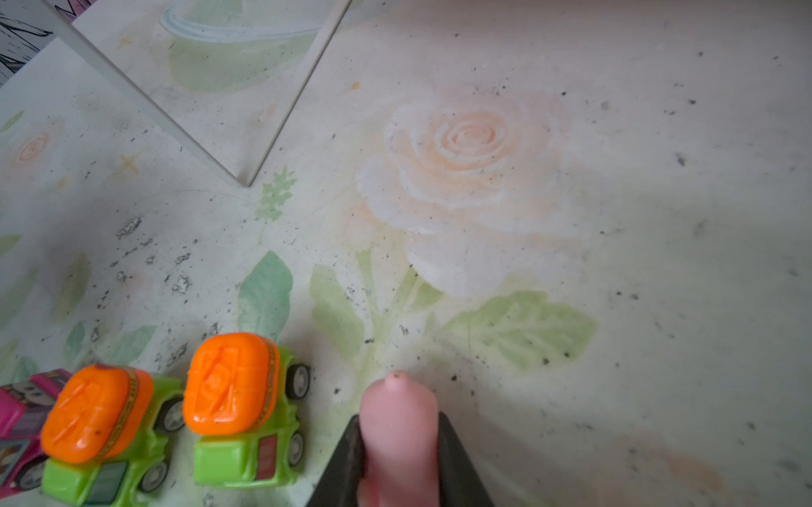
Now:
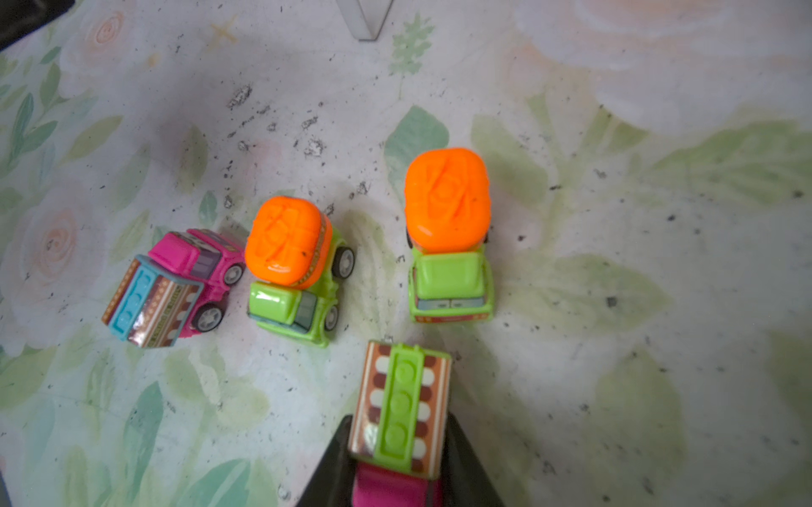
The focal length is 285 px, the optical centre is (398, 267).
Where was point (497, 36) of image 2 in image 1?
[342, 193]
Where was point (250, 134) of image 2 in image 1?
[130, 265]
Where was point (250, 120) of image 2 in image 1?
[133, 251]
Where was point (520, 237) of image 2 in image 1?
[336, 390]
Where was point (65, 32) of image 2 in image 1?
out of view
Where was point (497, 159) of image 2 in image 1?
[327, 309]
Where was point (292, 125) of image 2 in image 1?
[167, 260]
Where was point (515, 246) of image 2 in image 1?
[331, 400]
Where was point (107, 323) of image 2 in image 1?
out of view
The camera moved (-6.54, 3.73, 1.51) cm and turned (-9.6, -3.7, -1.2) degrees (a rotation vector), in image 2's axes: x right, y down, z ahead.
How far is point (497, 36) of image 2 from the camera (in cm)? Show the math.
In image 1: (342, 193)
Lens distortion: small, but non-square pixels can throw off triangulation
Estimated depth: about 13.1 cm
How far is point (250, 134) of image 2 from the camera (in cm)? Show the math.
In image 1: (130, 265)
Lens distortion: small
Without the rotation = (130, 265) rotated by (9.6, 3.7, 1.2) degrees = (159, 213)
Disparity in x = 159 - 250 = -91 px
Pixels from centre = 159 - 398 = -239 px
Depth = (focal length * move right - pixels from centre * move ahead) / disparity = (285 * (-6.54) - (-239) * 1.51) / (-91) = (-1863.9 - (-360.89)) / (-91) = -1503.01 / (-91) = 16.5 cm
